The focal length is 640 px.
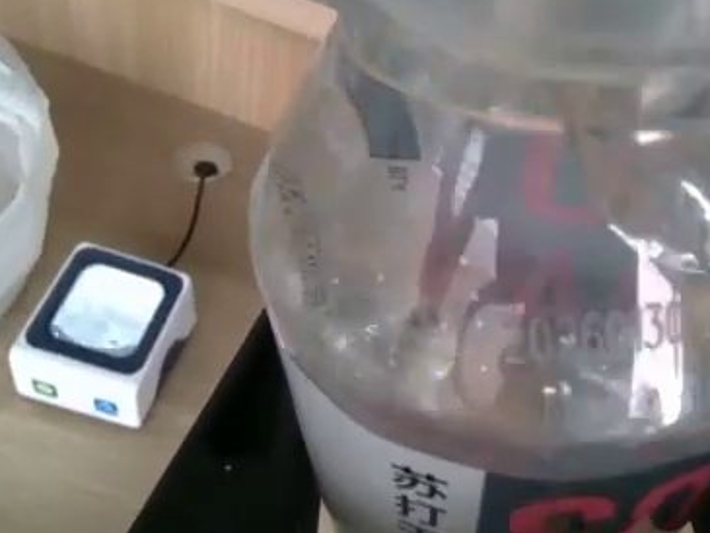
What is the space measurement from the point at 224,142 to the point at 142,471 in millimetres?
349

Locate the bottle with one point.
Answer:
(568, 333)

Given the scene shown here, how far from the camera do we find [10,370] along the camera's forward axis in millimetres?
513

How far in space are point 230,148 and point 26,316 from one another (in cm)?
25.5

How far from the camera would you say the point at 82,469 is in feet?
1.574

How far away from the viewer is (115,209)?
2.053ft

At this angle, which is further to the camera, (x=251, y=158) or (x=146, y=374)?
(x=251, y=158)

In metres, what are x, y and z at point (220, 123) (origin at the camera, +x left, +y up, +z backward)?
(0.141, 0.152, -0.706)

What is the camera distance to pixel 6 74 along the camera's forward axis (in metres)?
0.525

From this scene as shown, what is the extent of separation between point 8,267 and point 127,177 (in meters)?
0.172

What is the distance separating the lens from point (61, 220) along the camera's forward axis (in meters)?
0.609

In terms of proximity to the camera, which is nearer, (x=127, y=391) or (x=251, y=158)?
(x=127, y=391)

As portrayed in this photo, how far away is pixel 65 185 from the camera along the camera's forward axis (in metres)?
0.633

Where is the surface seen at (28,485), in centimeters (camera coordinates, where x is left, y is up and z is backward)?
(22.8, -15.5, -47.0)

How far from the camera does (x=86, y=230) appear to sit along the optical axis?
606 millimetres

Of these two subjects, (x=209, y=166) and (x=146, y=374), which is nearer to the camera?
(x=146, y=374)

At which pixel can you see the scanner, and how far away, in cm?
[100, 333], 48.1 cm

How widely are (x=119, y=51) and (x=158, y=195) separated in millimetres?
174

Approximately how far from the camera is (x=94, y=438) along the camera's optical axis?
49.3 cm
